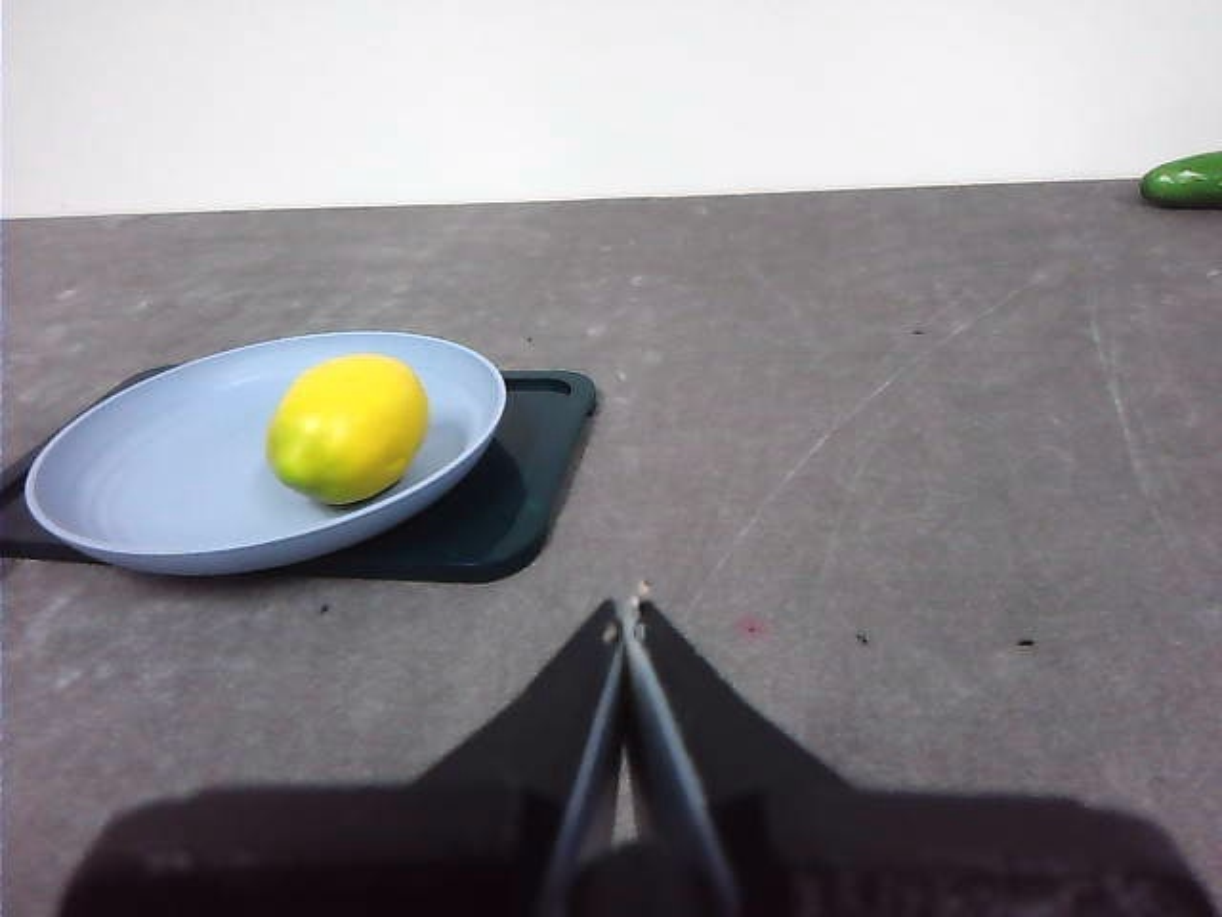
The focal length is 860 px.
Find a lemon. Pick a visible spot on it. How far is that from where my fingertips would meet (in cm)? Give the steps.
Where the fingertips would meet: at (625, 622), depth ≈ 13.4 cm
Lemon: at (348, 426), depth ≈ 33.9 cm
Forward = object depth - fingertip depth = 33.9 - 13.4 = 20.5 cm
Right of the fingertips ≈ -10.9 cm
Down from the fingertips ≈ -3.7 cm
Straight-line distance = sqrt(forward^2 + right^2 + down^2) = sqrt(20.5^2 + (-10.9)^2 + (-3.7)^2) = 23.5 cm
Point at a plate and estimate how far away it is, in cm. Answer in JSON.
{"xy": [134, 488], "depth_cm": 38.5}
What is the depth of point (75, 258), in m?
0.719
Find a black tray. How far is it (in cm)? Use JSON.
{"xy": [518, 501], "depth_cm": 36.8}
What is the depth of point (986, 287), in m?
0.542
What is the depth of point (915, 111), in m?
0.701
